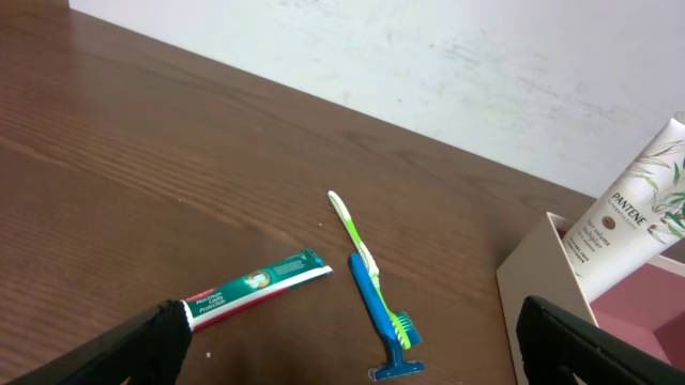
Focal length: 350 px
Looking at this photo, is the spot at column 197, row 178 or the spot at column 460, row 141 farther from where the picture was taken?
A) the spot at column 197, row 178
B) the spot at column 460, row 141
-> B)
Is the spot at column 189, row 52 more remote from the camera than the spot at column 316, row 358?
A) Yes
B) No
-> A)
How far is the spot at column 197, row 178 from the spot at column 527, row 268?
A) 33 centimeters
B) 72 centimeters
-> A)
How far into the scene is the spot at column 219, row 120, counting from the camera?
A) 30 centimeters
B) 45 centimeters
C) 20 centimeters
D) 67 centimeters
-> B)
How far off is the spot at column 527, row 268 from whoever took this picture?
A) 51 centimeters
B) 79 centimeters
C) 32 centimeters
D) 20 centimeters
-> C)
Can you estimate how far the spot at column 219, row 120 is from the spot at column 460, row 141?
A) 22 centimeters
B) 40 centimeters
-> B)
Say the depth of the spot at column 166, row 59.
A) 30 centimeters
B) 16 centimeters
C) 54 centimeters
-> C)
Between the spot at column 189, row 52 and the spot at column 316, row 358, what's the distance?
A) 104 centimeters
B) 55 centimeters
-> B)
